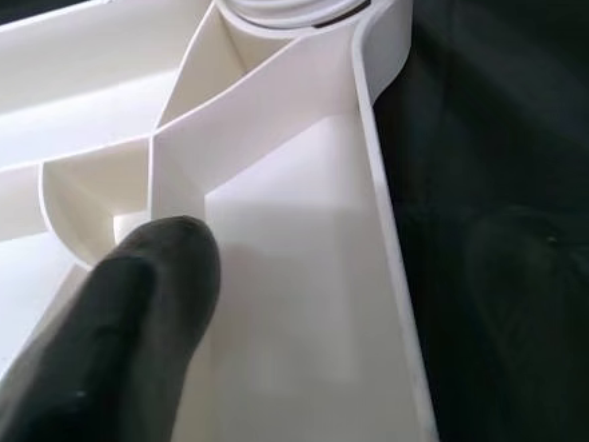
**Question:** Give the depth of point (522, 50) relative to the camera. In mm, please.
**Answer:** 176mm.

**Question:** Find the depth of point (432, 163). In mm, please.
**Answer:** 170mm.

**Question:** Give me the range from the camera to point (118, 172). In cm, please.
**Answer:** 16.8cm.

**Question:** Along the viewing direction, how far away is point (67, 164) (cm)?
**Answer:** 16.5cm.

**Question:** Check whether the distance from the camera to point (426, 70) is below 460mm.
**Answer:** Yes.

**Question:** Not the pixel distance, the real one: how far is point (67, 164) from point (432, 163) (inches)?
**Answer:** 4.4in.

